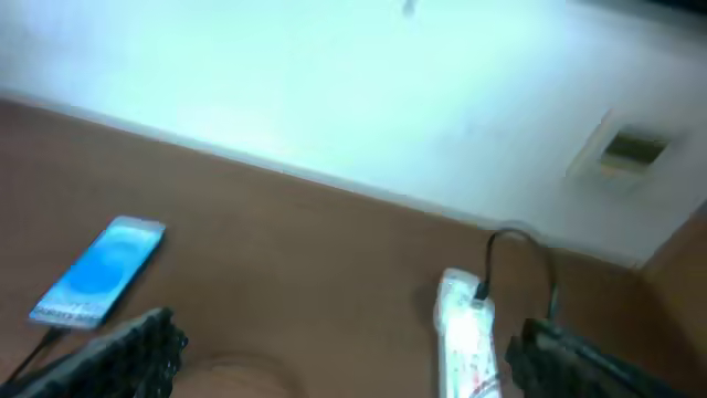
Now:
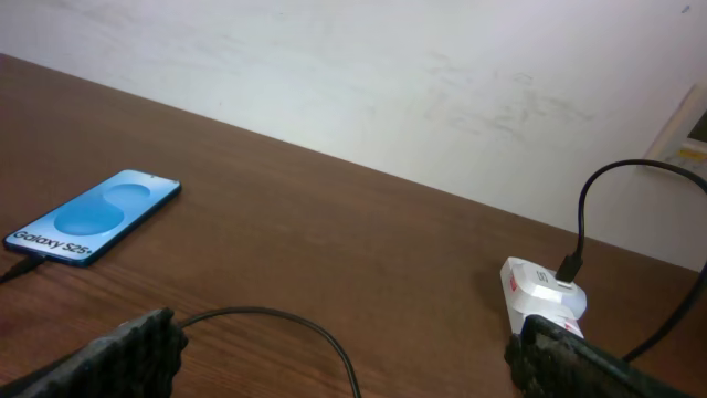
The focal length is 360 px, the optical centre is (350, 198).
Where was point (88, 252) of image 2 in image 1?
[97, 318]
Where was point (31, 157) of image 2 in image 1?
[28, 219]
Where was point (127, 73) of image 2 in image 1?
[98, 103]
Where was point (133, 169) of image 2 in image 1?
[120, 218]
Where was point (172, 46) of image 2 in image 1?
[138, 79]
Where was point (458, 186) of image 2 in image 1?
[413, 194]
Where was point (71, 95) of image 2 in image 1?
[48, 134]
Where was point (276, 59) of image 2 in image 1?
[238, 89]
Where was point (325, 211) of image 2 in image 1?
[291, 240]
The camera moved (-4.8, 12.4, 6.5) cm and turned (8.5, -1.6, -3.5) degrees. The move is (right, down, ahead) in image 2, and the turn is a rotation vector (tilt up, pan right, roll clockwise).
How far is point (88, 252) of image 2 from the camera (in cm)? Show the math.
Same point in image 1: (97, 318)
Lens distortion: small
Corrected for the turn = (97, 318) rotated by (-8.5, 1.6, 3.5) degrees = (89, 361)
Disparity in y = 361 - 252 = 109 px
Pixels from centre = 361 - 198 = 163 px
Depth = (focal length * move down - pixels from centre * move ahead) / disparity = (360 * 12.4 - 163 * 6.5) / 109 = (4464 - 1059.5) / 109 = 3404.5 / 109 = 31.2 cm
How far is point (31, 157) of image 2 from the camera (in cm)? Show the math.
Same point in image 1: (28, 219)
Lens distortion: small
Corrected for the turn = (28, 219) rotated by (-8.5, 1.6, 3.5) degrees = (39, 253)
Disparity in y = 253 - 157 = 96 px
Pixels from centre = 253 - 198 = 55 px
Depth = (focal length * move down - pixels from centre * move ahead) / disparity = (360 * 12.4 - 55 * 6.5) / 96 = (4464 - 357.5) / 96 = 4106.5 / 96 = 42.8 cm
